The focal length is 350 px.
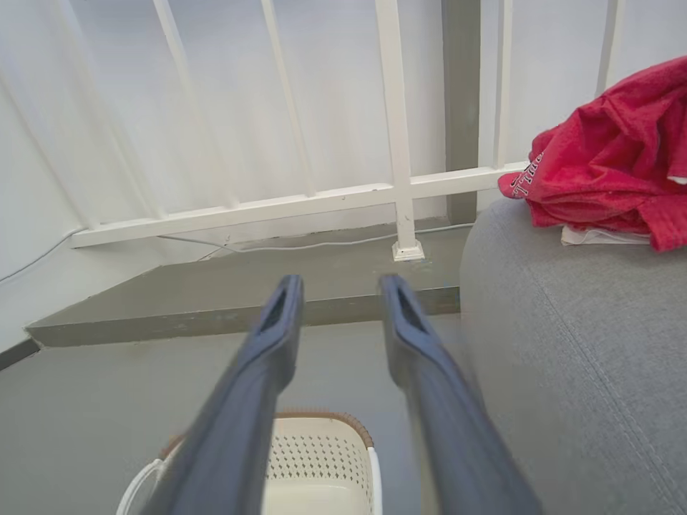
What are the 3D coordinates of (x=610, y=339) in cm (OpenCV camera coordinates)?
(20.0, 6.1, 26.5)

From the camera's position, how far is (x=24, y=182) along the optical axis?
0.770 metres

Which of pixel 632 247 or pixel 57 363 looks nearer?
pixel 632 247

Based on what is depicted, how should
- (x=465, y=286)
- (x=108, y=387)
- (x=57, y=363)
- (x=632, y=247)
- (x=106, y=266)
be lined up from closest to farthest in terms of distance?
(x=632, y=247) < (x=465, y=286) < (x=108, y=387) < (x=57, y=363) < (x=106, y=266)

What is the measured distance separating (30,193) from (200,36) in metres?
0.562

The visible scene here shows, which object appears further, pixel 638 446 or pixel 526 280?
pixel 526 280

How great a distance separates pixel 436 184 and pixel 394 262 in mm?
206

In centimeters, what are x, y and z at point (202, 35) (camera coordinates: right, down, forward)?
(-34.7, -55.3, 84.0)

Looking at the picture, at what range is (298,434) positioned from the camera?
476mm

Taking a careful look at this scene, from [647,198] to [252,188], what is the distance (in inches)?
37.09

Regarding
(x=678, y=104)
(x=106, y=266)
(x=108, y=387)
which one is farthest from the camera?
(x=106, y=266)

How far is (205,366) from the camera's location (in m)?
0.758

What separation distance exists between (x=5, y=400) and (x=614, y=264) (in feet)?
3.847

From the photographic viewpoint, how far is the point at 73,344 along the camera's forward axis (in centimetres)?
89.0

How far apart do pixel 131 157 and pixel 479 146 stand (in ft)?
2.762

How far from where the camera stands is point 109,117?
71.3 centimetres

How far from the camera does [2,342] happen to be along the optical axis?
84.5cm

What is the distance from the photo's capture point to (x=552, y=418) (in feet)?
0.909

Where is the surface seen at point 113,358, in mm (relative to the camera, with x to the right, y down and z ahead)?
(-563, 249, 830)

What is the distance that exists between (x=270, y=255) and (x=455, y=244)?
0.493 m

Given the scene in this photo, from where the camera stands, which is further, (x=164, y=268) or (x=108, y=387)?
(x=164, y=268)

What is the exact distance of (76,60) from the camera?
665 millimetres

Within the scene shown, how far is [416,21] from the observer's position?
826 mm
